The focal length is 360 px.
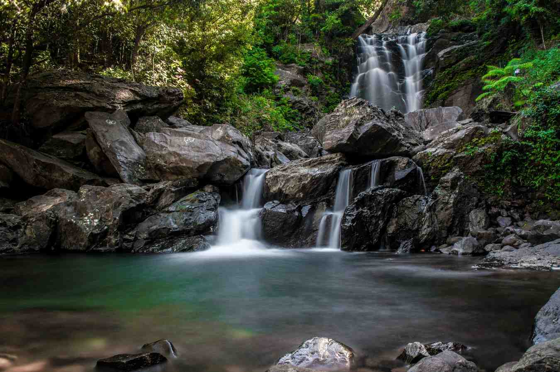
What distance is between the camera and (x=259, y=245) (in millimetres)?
10727

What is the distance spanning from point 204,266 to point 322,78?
21.5m

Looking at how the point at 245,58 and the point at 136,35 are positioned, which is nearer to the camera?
the point at 136,35

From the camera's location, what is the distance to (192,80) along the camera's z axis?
17062 millimetres

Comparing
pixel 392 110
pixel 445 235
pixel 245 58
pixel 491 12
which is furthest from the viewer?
pixel 245 58

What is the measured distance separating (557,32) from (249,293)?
17547 mm

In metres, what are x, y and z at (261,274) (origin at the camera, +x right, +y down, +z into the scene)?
(-0.38, 1.77, 7.13)

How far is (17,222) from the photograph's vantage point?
9586mm

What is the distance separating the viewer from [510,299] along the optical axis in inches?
187

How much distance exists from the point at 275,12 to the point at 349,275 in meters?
24.7

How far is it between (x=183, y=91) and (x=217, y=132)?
3754 mm

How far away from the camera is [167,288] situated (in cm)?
584

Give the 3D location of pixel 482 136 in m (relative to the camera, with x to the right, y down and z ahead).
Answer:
(6.06, -1.48, 10.63)

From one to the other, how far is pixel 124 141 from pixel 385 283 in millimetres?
9416

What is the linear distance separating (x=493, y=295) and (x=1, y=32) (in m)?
13.9

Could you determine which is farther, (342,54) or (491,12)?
(342,54)

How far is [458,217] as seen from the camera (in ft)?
31.8

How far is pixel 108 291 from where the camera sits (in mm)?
5594

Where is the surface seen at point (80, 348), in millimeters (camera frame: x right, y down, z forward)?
(-1819, 1482, 3238)

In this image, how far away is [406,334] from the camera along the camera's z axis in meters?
3.64

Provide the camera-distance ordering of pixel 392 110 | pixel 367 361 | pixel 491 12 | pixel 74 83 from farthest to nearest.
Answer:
pixel 491 12 → pixel 392 110 → pixel 74 83 → pixel 367 361

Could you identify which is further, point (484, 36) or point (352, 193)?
point (484, 36)

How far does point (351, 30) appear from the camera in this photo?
28.5m
